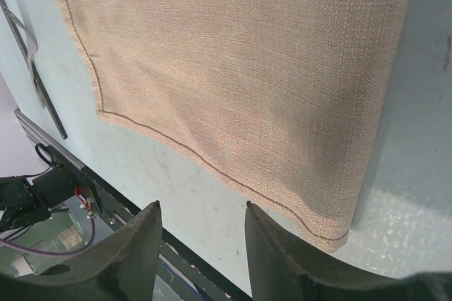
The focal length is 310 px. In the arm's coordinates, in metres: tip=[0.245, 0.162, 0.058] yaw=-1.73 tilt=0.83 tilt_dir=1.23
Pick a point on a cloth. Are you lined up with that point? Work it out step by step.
Cloth: pixel (246, 79)
Spot straight below the gripper: (263, 163)
Gap right in the image ~ -0.018 m
Gap up in the image ~ 0.044 m
Image right, in the arm's axes = (cos(yaw), sin(yaw)) = (cos(-1.73), sin(-1.73)) = (-0.159, -0.987)
Image up, in the arm's axes = (-sin(yaw), cos(yaw)) = (0.987, -0.159)
Move = gap right * image right + gap up * image up = -0.018 * (-0.159, -0.987) + 0.044 * (0.987, -0.159) = (0.046, 0.011) m
Goal = tip + move = (0.245, 0.162) + (0.046, 0.011) = (0.291, 0.173) m
Length of the move = sqrt(0.046**2 + 0.011**2) = 0.047 m
Lined up (within 0.02 m)? 0.047 >= 0.02, so no
